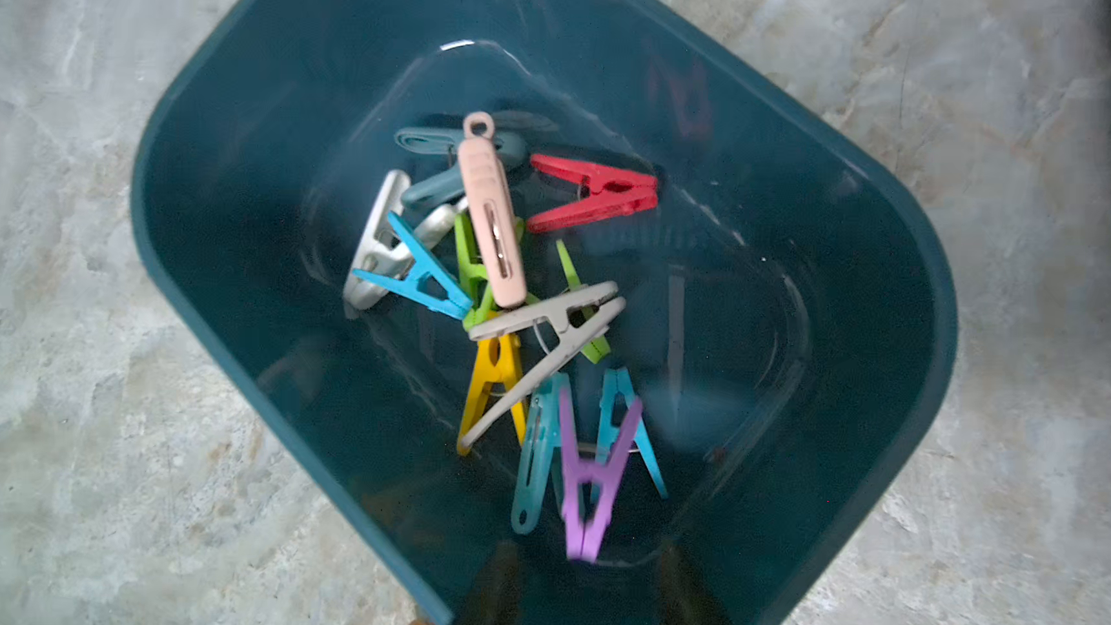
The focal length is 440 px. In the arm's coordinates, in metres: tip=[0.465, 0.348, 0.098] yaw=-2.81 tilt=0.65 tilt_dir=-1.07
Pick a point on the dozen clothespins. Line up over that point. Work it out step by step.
Dozen clothespins: at (488, 224)
Where the gripper would land: (599, 503)
Error right in the image ≈ -0.041 m
Error up in the image ≈ 0.097 m
Image right, in the arm's axes = (cos(yaw), sin(yaw)) = (cos(-2.81), sin(-2.81)) = (-0.946, -0.326)
Image up, in the arm's axes = (-sin(yaw), cos(yaw)) = (0.326, -0.946)
Move = error right · image right + error up · image up = -0.041 · (-0.946, -0.326) + 0.097 · (0.326, -0.946) = (0.070, -0.078) m
Goal = tip + move = (0.465, 0.348) + (0.070, -0.078) = (0.535, 0.270) m
Length of the move = √(0.070² + (-0.078)²) = 0.105 m
Already lined up (within 0.02 m)? 0.105 ≥ 0.02, so no
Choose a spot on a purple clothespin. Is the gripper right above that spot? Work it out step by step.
Purple clothespin: at (589, 472)
Where the gripper would land: (599, 503)
Error right in the image ≈ -0.003 m
Error up in the image ≈ 0.010 m
Image right, in the arm's axes = (cos(yaw), sin(yaw)) = (cos(-2.81), sin(-2.81)) = (-0.946, -0.326)
Image up, in the arm's axes = (-sin(yaw), cos(yaw)) = (0.326, -0.946)
Move = error right · image right + error up · image up = -0.003 · (-0.946, -0.326) + 0.010 · (0.326, -0.946) = (0.006, -0.008) m
Goal = tip + move = (0.465, 0.348) + (0.006, -0.008) = (0.471, 0.340) m
Length of the move = √(0.006² + (-0.008)²) = 0.010 m
Lined up (within 0.02 m)? 0.010 < 0.02, so yes
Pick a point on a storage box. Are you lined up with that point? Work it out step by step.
Storage box: at (230, 157)
Where the gripper would land: (599, 503)
Error right in the image ≈ -0.150 m
Error up in the image ≈ 0.126 m
Image right, in the arm's axes = (cos(yaw), sin(yaw)) = (cos(-2.81), sin(-2.81)) = (-0.946, -0.326)
Image up, in the arm's axes = (-sin(yaw), cos(yaw)) = (0.326, -0.946)
Move = error right · image right + error up · image up = -0.150 · (-0.946, -0.326) + 0.126 · (0.326, -0.946) = (0.183, -0.070) m
Goal = tip + move = (0.465, 0.348) + (0.183, -0.070) = (0.648, 0.278) m
Length of the move = √(0.183² + (-0.070)²) = 0.196 m
Lined up (within 0.02 m)? 0.196 ≥ 0.02, so no
